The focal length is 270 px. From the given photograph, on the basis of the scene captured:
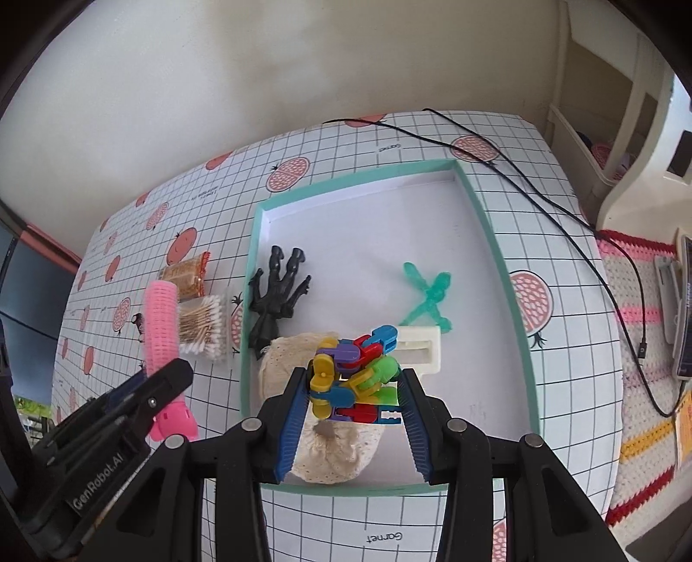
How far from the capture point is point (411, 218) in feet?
0.83

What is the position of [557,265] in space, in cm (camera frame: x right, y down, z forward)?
(20.2, -3.9, 20.1)

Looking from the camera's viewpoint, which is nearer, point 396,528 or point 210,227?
point 396,528

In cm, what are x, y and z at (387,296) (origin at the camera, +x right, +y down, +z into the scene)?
(3.2, -0.8, 23.2)

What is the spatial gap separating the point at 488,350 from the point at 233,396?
240 mm

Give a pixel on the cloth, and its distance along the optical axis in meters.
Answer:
(329, 450), 0.175 meters

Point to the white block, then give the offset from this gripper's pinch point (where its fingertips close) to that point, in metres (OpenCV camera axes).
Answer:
(422, 350), offset (0.050, -0.004, 0.055)

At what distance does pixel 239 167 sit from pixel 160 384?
397 mm

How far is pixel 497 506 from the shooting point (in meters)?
0.15

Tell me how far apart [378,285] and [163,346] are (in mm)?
181

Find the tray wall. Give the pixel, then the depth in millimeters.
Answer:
(255, 239), 269 millimeters

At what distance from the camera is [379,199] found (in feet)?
0.89

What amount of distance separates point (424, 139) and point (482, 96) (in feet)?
0.69

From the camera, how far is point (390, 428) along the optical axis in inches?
7.61

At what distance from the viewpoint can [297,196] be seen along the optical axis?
0.28m

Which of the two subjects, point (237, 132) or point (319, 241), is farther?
point (237, 132)

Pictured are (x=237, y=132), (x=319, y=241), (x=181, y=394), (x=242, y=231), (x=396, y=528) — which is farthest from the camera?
(x=237, y=132)

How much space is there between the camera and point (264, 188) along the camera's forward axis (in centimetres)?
33.9

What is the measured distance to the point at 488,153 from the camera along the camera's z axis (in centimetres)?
26.7

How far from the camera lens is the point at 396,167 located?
0.25 metres
